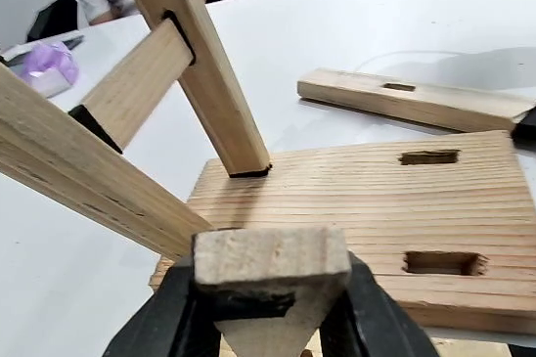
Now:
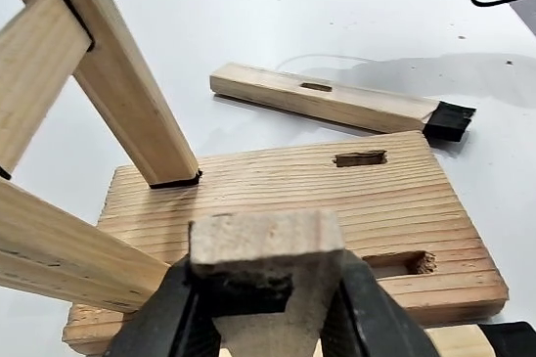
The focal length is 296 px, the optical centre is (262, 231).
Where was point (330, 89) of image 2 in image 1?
[413, 89]
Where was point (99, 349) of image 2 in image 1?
hidden
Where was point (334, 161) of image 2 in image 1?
[399, 159]
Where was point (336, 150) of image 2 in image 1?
[405, 148]
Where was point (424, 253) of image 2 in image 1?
[477, 256]
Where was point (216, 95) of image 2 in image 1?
[302, 99]
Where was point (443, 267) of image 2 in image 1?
[495, 272]
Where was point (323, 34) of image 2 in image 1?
[421, 33]
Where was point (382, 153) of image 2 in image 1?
[455, 152]
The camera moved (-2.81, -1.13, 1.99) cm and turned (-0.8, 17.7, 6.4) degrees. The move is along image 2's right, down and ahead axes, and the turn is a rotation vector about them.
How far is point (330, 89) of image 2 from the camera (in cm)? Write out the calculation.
Match in image 1: (413, 89)
Lens distortion: small
With the camera's turn undone = (413, 89) rotated by (0.8, -17.7, -6.4) degrees = (296, 87)
Shift in x = 296 − 330 = -34 px
Pixels from centre = 296 − 262 = 34 px
Depth = (focal length × move right − pixels from centre × move ahead) / shift = (296 × (-2.81) − 34 × 1.99) / (-34) = (-831.76 − 67.66) / (-34) = -899.42 / (-34) = 26.5 cm
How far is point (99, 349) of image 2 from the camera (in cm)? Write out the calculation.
Match in image 1: hidden, so can't triangulate
Depth by eye ≈ 15.8 cm
